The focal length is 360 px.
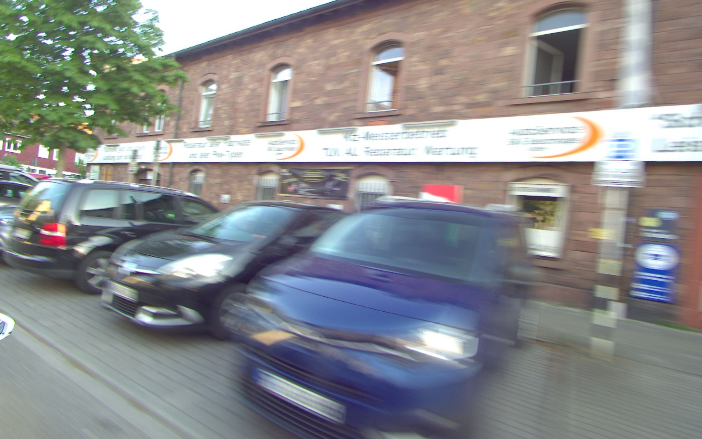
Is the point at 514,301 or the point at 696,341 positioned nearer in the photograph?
the point at 514,301

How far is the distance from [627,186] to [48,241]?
305 inches

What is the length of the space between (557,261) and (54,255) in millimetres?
9031

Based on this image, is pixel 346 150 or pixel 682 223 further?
pixel 346 150

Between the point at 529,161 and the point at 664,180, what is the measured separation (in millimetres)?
2381

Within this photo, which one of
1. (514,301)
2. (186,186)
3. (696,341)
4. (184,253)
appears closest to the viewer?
(514,301)

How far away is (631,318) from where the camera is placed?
6.96 meters

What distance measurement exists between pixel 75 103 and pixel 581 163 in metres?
11.6

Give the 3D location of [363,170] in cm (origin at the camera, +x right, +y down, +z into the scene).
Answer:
(34, -168, 1068)

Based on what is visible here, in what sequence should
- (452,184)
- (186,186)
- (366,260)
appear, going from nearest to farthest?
(366,260)
(452,184)
(186,186)

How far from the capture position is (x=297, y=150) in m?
12.0

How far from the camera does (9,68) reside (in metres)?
7.72

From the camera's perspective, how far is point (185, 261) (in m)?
3.71

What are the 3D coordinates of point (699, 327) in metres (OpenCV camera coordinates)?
(6.21, 1.70, 6.46)

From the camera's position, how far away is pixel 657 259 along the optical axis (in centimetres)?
683

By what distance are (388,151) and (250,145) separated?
5920 mm

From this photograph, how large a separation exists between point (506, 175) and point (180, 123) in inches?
566

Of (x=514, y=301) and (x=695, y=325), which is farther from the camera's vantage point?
(x=695, y=325)

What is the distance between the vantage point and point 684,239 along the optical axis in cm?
667

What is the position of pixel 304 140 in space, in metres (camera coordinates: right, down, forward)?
(-1.56, -2.81, 11.84)

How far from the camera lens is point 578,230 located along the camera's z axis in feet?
24.9

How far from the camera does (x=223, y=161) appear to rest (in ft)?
46.7

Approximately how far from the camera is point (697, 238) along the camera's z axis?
6547mm
